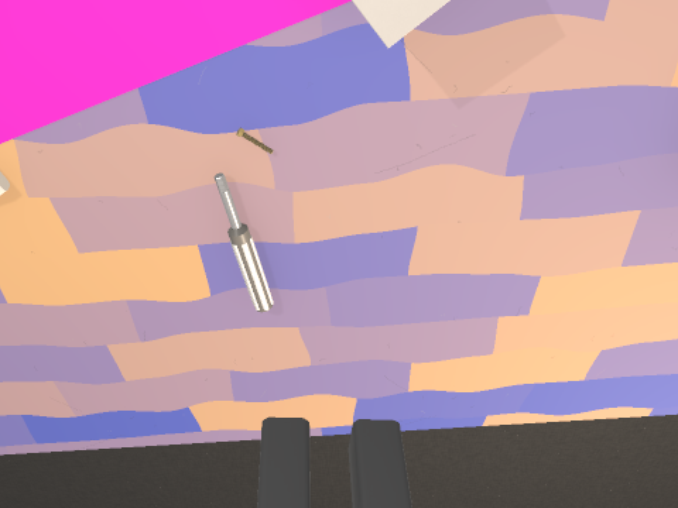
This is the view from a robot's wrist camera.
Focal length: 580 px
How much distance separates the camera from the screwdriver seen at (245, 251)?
Around 14.1 inches

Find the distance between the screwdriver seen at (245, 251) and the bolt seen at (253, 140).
Around 2.9 inches

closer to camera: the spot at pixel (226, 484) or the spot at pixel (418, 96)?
The spot at pixel (418, 96)

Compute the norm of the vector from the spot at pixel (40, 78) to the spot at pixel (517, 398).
Around 17.0 inches

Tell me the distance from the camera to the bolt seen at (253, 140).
Around 12.6 inches

